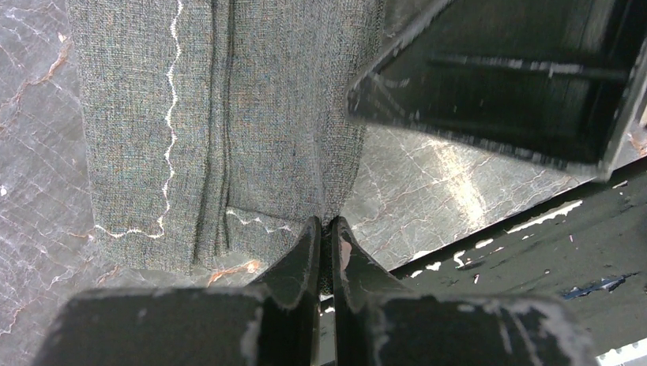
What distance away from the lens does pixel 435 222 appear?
208mm

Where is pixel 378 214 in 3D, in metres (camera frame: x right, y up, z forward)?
(0.033, -0.019, 0.208)

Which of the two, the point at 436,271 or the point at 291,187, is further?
the point at 436,271

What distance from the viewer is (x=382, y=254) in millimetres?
215

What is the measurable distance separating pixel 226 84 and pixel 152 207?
0.081 m

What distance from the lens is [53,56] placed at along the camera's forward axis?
7.56 inches

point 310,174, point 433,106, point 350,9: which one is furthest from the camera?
point 310,174

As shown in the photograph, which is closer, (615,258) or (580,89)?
(580,89)

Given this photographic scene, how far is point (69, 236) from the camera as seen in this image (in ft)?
0.731

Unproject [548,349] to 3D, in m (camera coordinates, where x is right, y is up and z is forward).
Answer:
(0.020, -0.015, 0.029)

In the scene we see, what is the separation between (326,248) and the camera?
11.3cm

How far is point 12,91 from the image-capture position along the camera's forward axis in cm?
19.9

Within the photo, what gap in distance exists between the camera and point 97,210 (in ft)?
0.640

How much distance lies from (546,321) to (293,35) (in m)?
0.168

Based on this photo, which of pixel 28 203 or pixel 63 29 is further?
pixel 28 203

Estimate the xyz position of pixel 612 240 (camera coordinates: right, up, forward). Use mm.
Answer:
(178, -36, 204)

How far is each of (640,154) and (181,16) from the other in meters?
0.262

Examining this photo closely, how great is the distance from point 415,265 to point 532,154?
140mm

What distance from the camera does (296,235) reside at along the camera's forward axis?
0.663 feet

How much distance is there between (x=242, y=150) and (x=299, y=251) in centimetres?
10.3

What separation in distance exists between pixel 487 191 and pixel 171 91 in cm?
18.5

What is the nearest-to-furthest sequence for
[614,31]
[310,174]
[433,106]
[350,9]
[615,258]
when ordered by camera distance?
[614,31] < [433,106] < [350,9] < [310,174] < [615,258]

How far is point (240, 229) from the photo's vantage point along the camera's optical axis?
204mm
